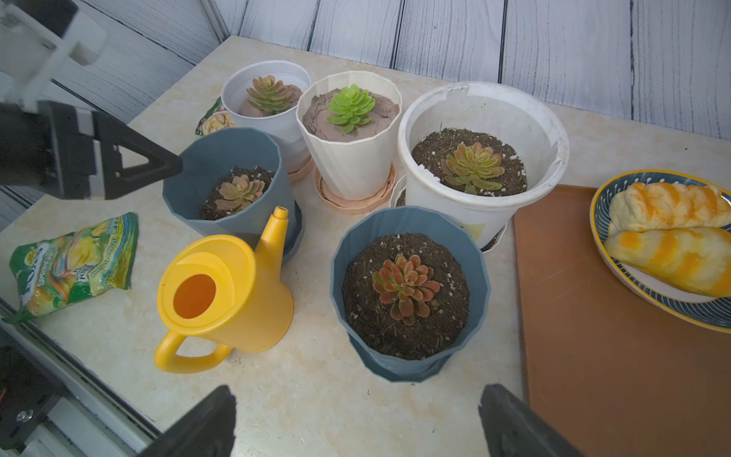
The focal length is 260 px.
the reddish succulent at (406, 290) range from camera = 0.243m
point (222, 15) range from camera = 0.679m
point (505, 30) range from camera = 0.455m
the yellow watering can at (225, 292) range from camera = 0.233m
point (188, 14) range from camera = 0.636m
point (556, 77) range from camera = 0.469m
